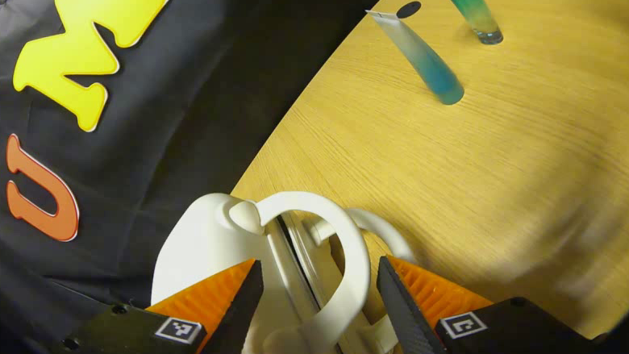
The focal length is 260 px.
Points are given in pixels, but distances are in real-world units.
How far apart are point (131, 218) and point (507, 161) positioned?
718 millimetres

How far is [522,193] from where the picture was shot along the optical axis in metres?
0.15

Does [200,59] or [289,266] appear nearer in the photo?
[289,266]

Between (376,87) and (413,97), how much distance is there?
0.238 ft

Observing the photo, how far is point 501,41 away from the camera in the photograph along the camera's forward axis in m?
0.20

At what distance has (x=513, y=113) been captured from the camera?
173 mm

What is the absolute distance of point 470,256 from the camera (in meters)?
0.17

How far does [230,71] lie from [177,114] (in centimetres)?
14.1

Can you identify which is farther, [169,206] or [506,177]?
[169,206]

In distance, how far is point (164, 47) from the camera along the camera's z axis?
360mm

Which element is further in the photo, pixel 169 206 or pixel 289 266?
pixel 169 206

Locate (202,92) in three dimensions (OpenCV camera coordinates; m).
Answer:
(-0.219, -0.181, 0.441)

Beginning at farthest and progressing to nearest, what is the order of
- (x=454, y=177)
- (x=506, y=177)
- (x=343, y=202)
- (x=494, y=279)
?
(x=343, y=202)
(x=454, y=177)
(x=506, y=177)
(x=494, y=279)

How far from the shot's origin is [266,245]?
0.18 m

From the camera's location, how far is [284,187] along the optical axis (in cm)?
39.8

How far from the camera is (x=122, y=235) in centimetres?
52.7

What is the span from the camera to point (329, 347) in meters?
0.11

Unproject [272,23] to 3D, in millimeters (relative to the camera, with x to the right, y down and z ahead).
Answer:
(-85, -335, 414)

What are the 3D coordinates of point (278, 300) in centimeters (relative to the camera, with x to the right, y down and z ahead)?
(-2.3, 9.0, 14.8)

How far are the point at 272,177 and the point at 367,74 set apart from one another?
0.25 meters

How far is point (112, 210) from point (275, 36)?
593 mm

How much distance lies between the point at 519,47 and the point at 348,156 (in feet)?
0.85

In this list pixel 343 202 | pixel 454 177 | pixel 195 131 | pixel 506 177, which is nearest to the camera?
pixel 506 177
